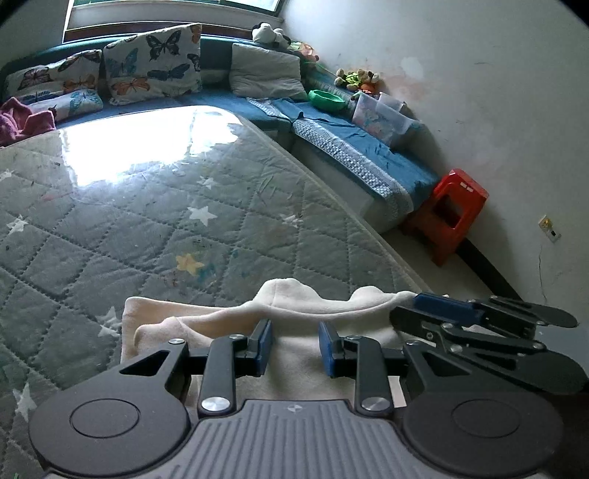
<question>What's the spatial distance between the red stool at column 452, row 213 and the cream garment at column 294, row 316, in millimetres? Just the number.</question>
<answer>1608</answer>
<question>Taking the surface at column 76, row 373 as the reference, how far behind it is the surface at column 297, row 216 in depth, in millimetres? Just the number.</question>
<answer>171</answer>
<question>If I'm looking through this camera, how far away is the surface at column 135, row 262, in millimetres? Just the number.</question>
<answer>187</answer>
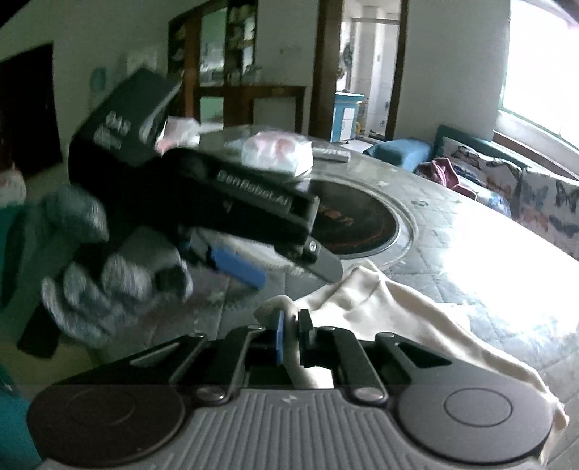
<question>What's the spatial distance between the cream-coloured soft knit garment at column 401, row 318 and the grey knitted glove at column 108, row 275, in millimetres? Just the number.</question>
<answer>220</answer>
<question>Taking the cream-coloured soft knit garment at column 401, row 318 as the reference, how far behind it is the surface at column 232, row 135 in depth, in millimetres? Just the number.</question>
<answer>511</answer>
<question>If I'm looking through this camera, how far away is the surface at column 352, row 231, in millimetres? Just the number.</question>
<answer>368</answer>
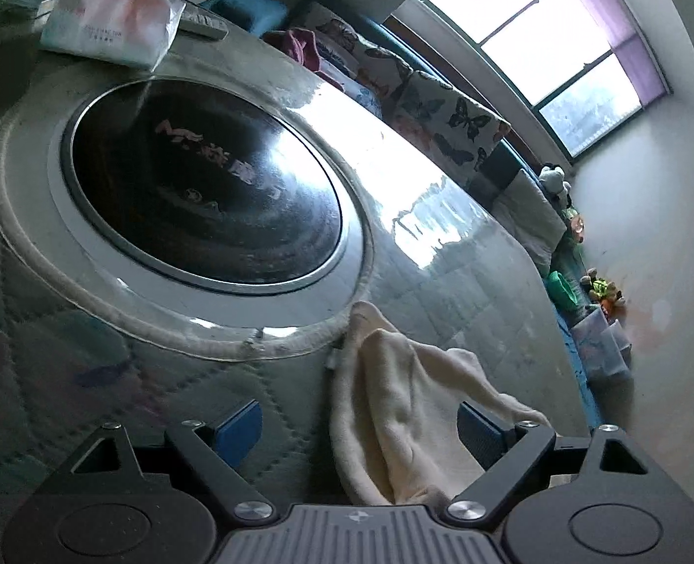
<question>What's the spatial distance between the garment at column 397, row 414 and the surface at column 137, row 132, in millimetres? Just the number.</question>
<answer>252</answer>
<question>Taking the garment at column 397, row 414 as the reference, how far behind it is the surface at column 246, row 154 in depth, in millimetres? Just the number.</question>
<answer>94</answer>
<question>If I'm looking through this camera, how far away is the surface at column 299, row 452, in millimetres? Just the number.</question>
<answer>166</answer>
